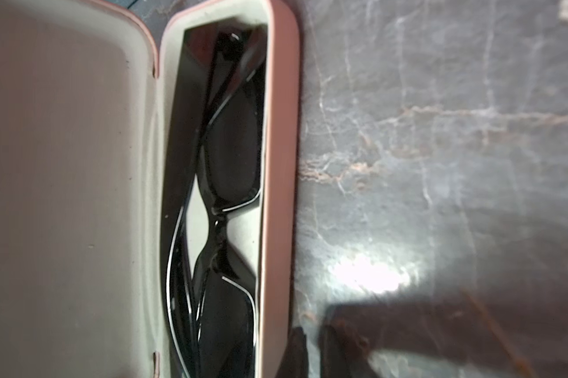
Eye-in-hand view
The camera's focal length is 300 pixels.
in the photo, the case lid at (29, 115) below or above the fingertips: Above
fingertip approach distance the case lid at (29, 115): 3.4 centimetres
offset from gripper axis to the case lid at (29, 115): Left 9.6 centimetres, up 6.2 centimetres
